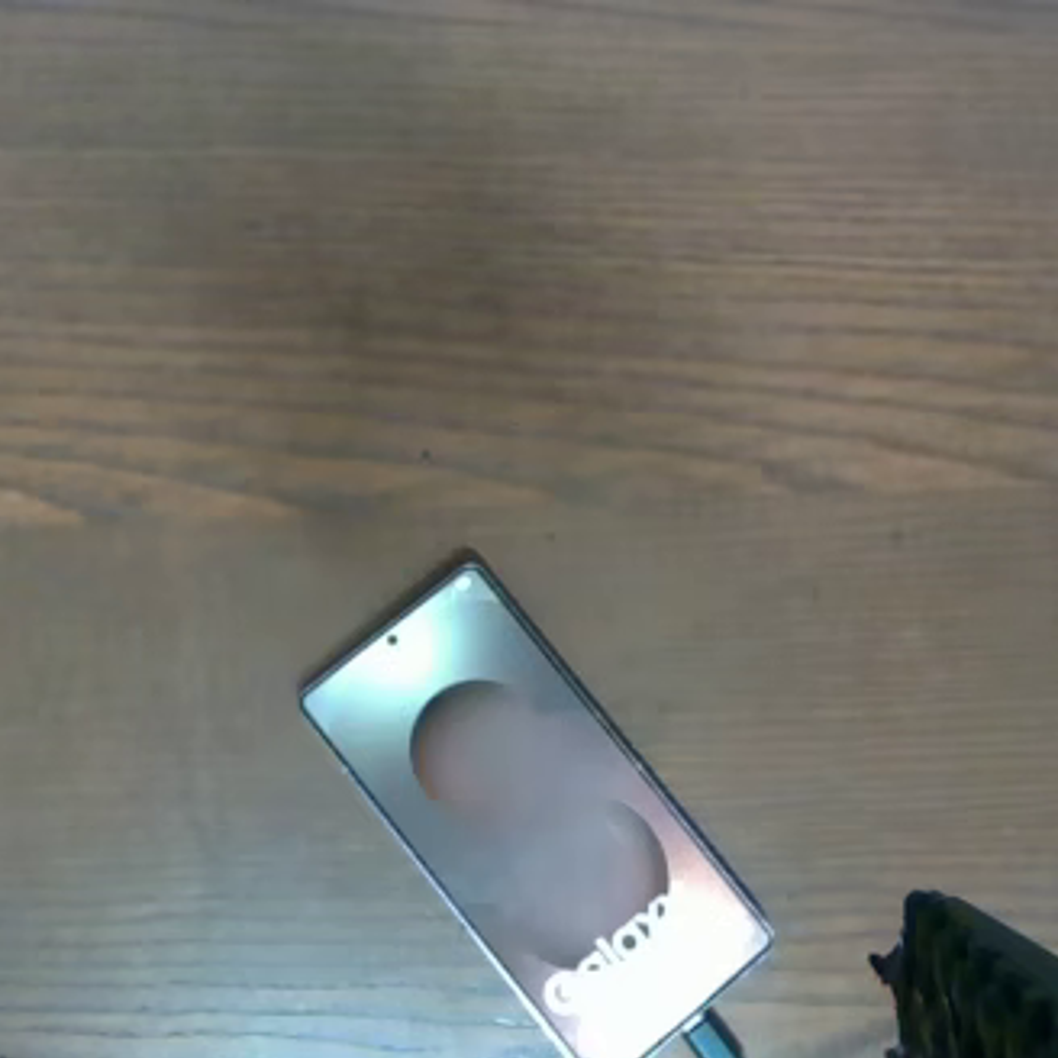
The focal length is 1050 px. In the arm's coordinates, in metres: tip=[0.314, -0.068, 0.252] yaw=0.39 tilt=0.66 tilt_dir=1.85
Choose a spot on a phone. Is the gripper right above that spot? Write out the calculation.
Phone: at (604, 908)
Where the gripper would land: (384, 836)
Offset right in the picture ~ 0.072 m
Offset up in the picture ~ -0.022 m
Picture right, in the arm's axes = (cos(yaw), sin(yaw)) = (cos(0.39), sin(0.39)) = (0.925, 0.380)
Picture up, in the arm's axes = (-sin(yaw), cos(yaw)) = (-0.380, 0.925)
Move = offset right * picture right + offset up * picture up = 0.072 * (0.925, 0.380) + (-0.022) * (-0.380, 0.925) = (0.075, 0.007) m
New position = tip + move = (0.314, -0.068) + (0.075, 0.007) = (0.389, -0.061) m
Length of the move = sqrt(0.075**2 + 0.007**2) = 0.075 m
Lined up (within 0.02 m)? 0.075 >= 0.02, so no
